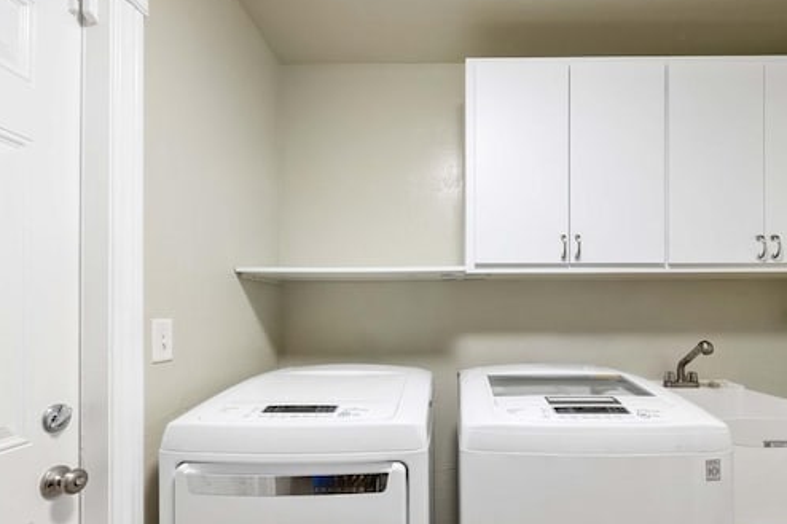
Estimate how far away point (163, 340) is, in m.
1.19
